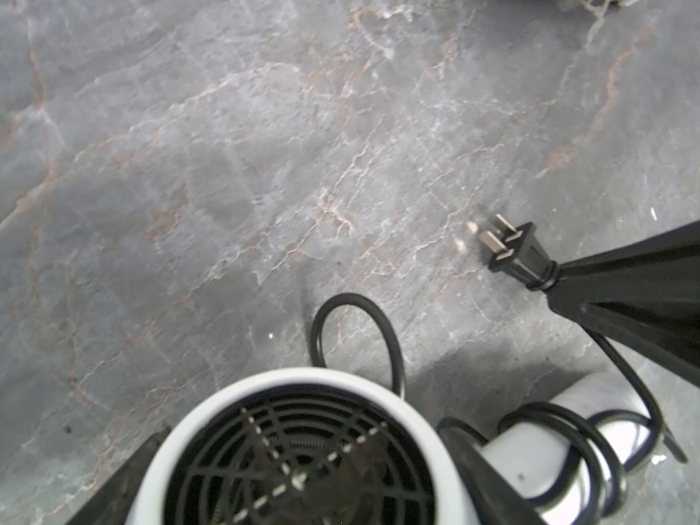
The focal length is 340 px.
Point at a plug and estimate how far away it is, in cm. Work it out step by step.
Location: (520, 257)
Edge pixels: (509, 275), (534, 224)
Span in pixels = √((534 - 509)² + (275 - 224)²) = 57 px
True span ≈ 2.8 cm
Distance = focal length · true span / span in pixels = 340 · 2.8 / 57 = 16.7 cm
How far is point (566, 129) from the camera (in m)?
0.21
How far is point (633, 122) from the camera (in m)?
0.23
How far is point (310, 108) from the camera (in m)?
0.15
